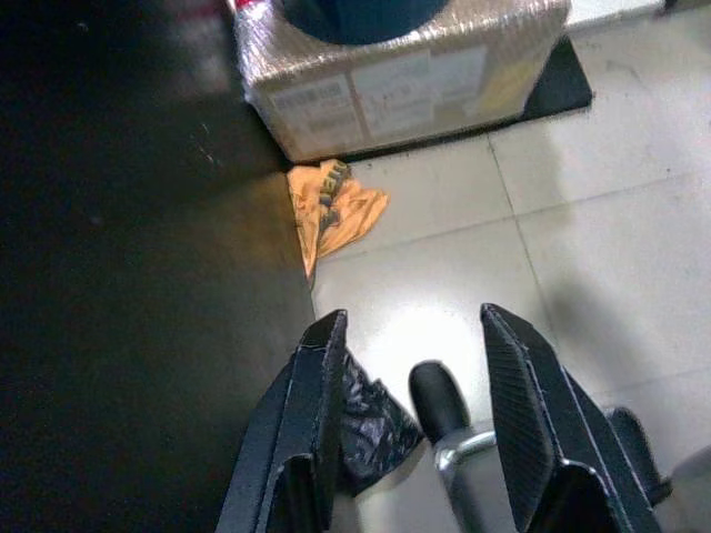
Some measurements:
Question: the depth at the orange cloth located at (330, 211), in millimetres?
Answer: Roughly 708 millimetres from the viewpoint.

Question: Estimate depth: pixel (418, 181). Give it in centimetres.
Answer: I'd say 73.7 centimetres.

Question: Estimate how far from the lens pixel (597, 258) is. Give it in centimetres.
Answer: Estimated at 69.0 centimetres.

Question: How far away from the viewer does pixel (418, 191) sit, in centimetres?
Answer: Its depth is about 73.3 centimetres.

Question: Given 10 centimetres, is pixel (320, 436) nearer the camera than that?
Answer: Yes

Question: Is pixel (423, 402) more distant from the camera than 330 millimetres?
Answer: Yes

